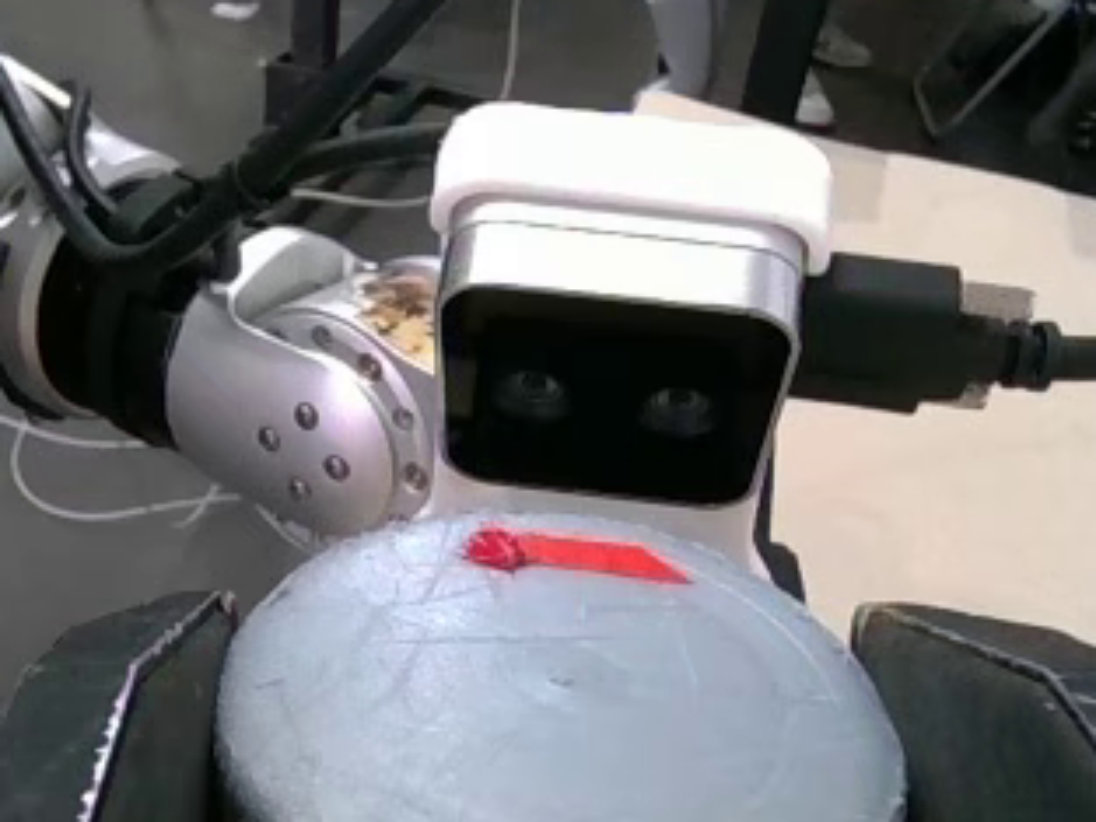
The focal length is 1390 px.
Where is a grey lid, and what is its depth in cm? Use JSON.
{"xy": [558, 813], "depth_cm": 8.3}
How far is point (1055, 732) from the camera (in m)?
0.07
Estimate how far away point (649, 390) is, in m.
0.16
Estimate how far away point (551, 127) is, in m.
0.16
